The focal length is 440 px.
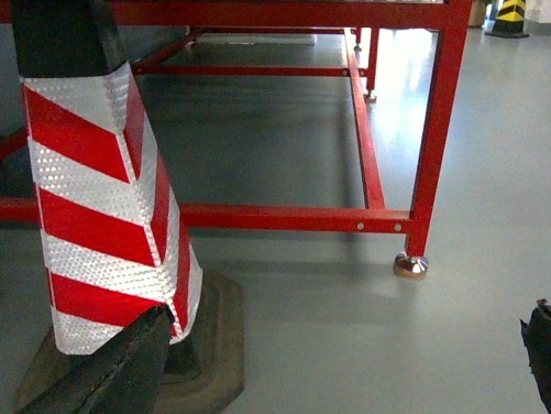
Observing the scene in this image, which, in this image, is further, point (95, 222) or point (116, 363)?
point (95, 222)

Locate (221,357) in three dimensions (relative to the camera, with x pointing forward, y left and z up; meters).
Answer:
(0.769, 0.093, -0.263)

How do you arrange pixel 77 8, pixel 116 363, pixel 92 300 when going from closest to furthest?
pixel 116 363 → pixel 77 8 → pixel 92 300

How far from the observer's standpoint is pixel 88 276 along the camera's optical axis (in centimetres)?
64.4

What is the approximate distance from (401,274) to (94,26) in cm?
76.9

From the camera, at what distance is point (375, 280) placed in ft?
3.209

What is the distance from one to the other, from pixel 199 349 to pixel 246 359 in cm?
9.2

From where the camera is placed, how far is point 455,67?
75.5 cm

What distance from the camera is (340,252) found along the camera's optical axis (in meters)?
1.070

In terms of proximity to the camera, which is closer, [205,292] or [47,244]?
[47,244]

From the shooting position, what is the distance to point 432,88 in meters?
0.799

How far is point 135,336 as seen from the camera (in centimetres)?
9.0

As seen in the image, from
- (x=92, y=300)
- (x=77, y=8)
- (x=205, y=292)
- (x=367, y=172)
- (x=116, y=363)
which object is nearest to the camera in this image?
(x=116, y=363)

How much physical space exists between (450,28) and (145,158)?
53.1 centimetres

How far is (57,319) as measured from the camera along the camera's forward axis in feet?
2.192

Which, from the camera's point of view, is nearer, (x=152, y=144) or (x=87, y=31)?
(x=87, y=31)

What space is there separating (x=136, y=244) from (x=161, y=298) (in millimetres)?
96

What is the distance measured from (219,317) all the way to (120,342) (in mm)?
790

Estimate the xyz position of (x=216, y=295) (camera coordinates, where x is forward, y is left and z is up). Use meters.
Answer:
(0.901, 0.120, -0.181)

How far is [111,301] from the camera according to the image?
2.171ft

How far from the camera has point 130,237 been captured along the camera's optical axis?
0.627 meters

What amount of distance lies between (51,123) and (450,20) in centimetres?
61.7

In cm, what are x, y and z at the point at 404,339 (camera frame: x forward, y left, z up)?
(82.5, -24.7, -25.6)
